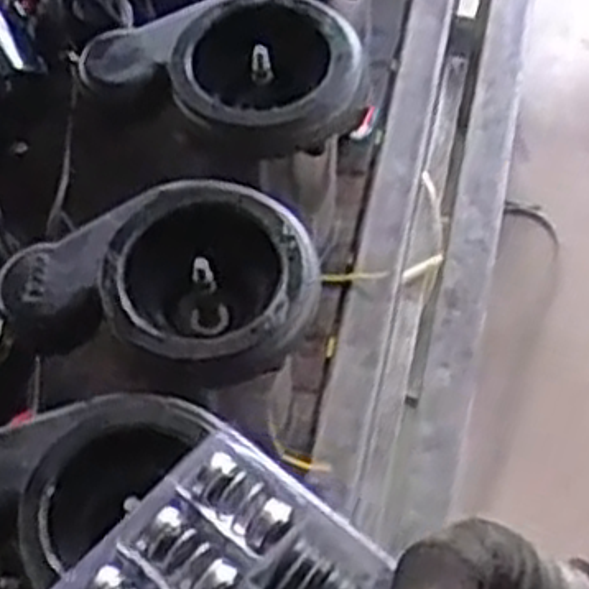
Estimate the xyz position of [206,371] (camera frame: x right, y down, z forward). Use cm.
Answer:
(-4.7, 4.0, 60.3)

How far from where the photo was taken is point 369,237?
859mm

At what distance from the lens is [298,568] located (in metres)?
0.41

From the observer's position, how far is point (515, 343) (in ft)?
5.62

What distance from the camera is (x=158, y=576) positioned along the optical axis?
418 millimetres

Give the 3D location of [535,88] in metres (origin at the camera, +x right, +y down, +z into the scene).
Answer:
(0.457, -0.393, 2.215)

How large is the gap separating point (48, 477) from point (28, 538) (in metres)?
0.03

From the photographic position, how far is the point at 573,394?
1.66 metres

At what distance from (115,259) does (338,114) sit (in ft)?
0.56

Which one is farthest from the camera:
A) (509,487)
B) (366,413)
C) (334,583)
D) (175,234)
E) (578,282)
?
(578,282)

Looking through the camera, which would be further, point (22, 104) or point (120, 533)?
point (22, 104)

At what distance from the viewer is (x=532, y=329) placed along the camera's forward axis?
5.659ft

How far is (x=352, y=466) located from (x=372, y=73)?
34.5 centimetres

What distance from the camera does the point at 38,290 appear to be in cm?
61.6

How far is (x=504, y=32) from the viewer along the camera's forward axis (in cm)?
97.2

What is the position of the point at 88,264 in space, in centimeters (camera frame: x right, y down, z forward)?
(-11.4, -1.7, 62.6)

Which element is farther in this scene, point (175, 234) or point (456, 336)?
point (456, 336)

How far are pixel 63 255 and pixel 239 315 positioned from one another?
0.11 m

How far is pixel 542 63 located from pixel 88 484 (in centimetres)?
176.2

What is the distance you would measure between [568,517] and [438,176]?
49.9 centimetres

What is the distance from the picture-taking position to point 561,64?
2.15 metres

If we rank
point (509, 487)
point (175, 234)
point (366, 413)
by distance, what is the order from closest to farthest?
point (175, 234) → point (366, 413) → point (509, 487)

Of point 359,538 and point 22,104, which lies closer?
point 359,538
